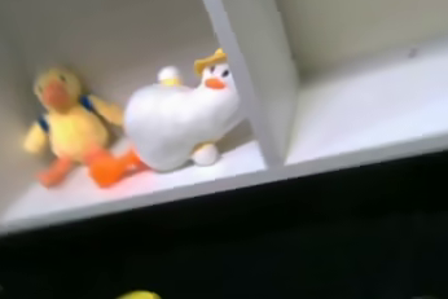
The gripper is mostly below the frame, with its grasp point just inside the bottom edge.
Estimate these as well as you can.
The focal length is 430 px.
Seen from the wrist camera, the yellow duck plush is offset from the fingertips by 16.8 centimeters left.
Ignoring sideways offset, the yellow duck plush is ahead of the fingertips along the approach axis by 36.2 centimeters.
